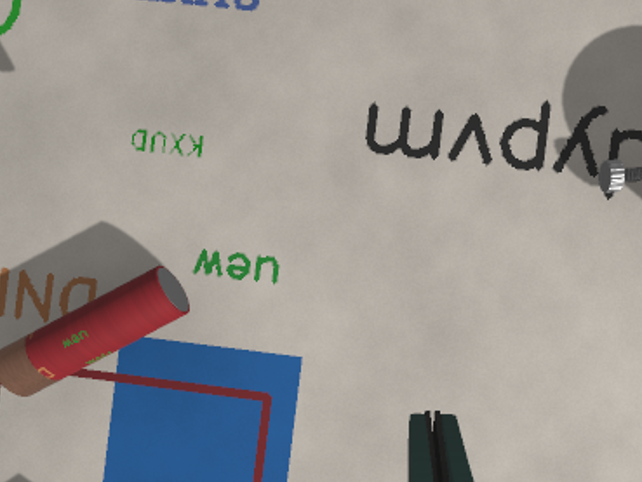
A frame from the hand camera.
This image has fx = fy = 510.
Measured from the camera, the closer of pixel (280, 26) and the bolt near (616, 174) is the bolt near (616, 174).
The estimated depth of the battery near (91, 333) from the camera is nineteen centimetres.
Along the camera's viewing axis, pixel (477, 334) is nineteen centimetres out.
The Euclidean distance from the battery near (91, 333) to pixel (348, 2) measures sixteen centimetres.
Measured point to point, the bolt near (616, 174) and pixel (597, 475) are twelve centimetres apart.
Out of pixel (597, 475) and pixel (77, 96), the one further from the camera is pixel (77, 96).
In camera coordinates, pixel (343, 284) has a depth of twenty centimetres.
